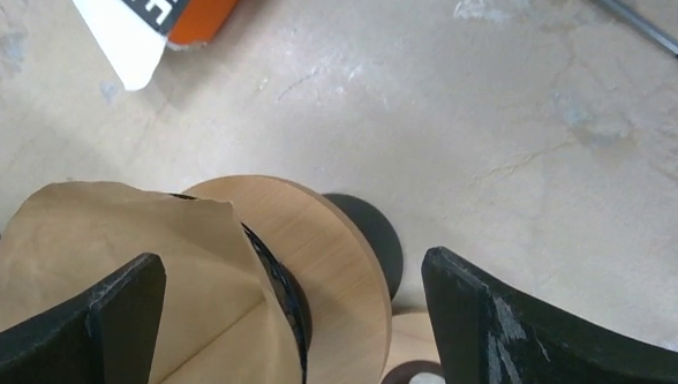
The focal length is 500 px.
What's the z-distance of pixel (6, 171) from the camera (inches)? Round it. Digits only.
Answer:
17
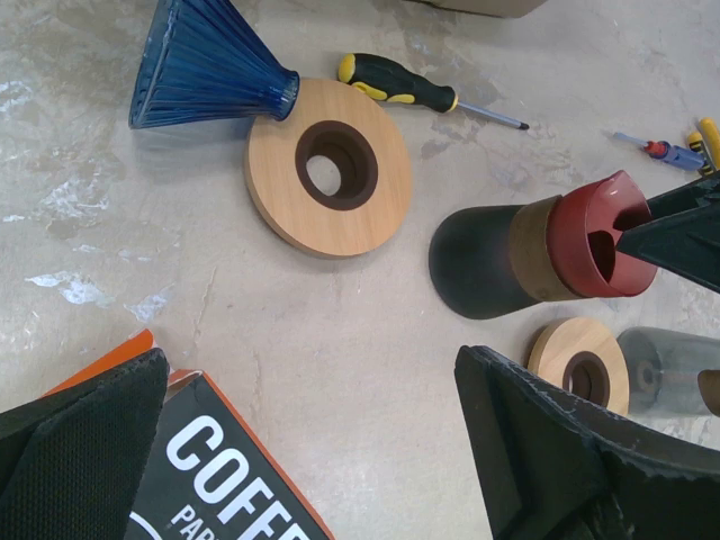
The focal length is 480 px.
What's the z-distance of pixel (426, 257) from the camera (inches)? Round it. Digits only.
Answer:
15
